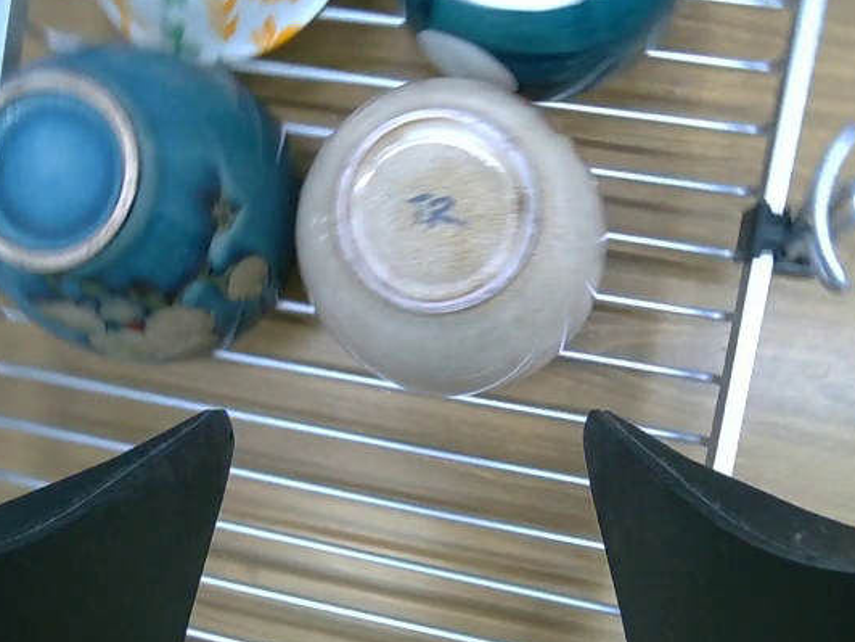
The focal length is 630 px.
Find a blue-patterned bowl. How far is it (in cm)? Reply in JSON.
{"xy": [130, 187], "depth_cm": 18.9}
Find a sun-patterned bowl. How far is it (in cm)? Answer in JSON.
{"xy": [209, 8], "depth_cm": 23.4}
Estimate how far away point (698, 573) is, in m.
0.09
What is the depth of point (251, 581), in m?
0.30
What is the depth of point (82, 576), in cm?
8.8
